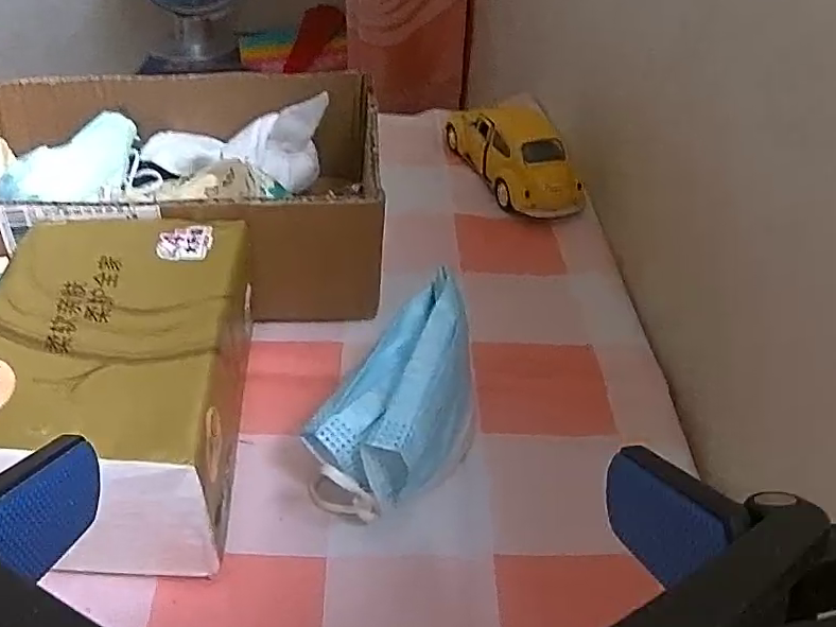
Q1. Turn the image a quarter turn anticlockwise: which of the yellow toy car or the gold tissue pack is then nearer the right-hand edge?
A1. The gold tissue pack

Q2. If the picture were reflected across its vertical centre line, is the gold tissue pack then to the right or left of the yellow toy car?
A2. Right

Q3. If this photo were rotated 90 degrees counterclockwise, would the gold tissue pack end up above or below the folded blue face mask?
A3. Below

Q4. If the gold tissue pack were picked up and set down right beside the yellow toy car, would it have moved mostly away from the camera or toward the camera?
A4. Away from the camera

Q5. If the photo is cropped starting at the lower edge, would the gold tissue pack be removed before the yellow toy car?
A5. Yes

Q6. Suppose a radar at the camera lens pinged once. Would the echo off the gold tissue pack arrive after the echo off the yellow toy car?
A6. No

